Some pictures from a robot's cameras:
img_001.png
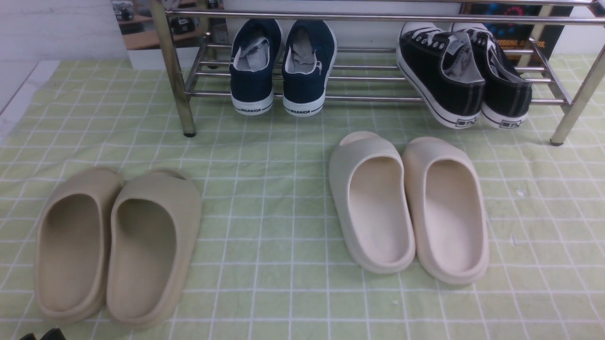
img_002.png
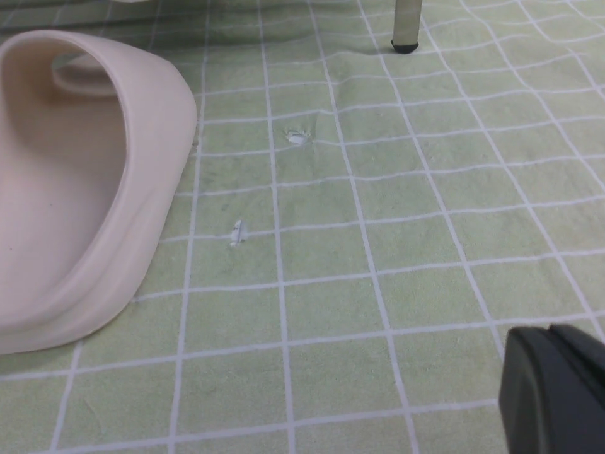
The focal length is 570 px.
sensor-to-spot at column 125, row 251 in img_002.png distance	11.4 inches.
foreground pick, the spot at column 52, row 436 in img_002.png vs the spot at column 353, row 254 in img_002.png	The spot at column 52, row 436 in img_002.png.
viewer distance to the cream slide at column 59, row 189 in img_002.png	13.3 inches.
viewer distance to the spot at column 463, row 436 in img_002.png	9.1 inches.
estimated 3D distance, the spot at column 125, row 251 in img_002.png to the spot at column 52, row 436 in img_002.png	3.6 inches.
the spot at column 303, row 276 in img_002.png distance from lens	11.9 inches.
